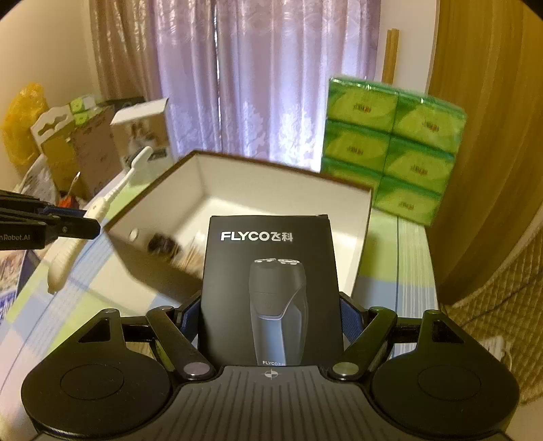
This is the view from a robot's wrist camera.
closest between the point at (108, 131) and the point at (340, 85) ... The point at (340, 85).
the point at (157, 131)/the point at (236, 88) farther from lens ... The point at (236, 88).
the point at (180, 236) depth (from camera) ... 18 inches.
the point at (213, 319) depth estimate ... 4 inches.
